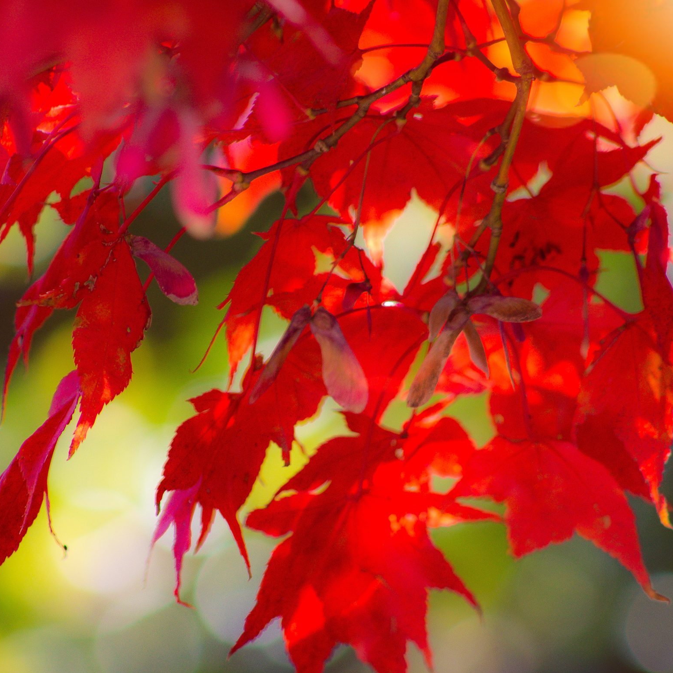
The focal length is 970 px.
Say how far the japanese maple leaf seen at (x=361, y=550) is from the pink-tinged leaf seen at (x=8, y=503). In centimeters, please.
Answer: 6.4 centimeters
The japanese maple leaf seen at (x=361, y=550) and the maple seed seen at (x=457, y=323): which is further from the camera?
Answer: the japanese maple leaf
